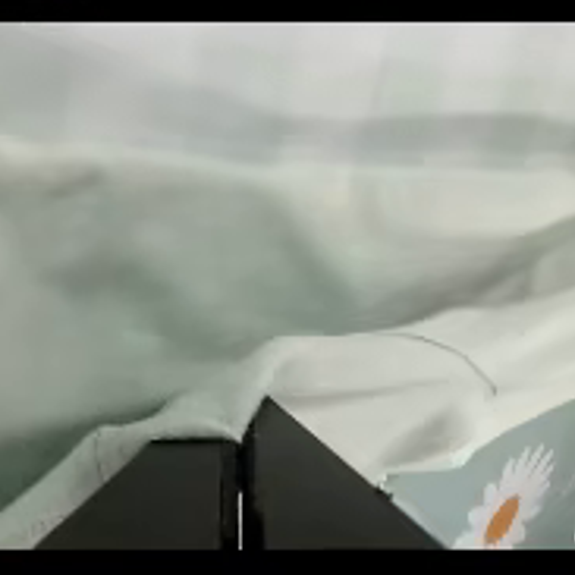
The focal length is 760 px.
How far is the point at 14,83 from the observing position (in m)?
0.192

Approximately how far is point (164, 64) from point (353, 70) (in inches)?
3.08

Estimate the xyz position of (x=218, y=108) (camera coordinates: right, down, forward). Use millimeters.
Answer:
(-22, -56, 238)

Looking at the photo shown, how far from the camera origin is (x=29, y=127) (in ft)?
0.654

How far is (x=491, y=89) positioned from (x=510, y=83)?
14 mm

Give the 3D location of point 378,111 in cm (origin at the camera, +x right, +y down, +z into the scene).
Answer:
(3.4, -6.6, 28.7)

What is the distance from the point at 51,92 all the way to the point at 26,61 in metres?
0.011

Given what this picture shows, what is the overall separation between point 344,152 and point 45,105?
119mm

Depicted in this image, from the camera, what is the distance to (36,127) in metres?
0.200

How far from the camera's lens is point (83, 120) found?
0.685ft

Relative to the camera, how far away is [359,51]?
10.59 inches

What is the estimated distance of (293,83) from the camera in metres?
0.255

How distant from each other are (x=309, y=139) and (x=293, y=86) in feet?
0.070

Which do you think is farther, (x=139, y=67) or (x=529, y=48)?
(x=529, y=48)

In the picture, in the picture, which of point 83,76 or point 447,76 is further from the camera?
point 447,76

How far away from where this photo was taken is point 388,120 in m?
0.292

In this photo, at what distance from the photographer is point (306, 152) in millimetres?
270

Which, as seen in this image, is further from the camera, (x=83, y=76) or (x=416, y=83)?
(x=416, y=83)

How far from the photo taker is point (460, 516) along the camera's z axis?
0.479m

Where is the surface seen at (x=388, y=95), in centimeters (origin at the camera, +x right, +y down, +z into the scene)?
(3.8, -7.2, 28.7)

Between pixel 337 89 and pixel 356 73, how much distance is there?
1.0 centimetres
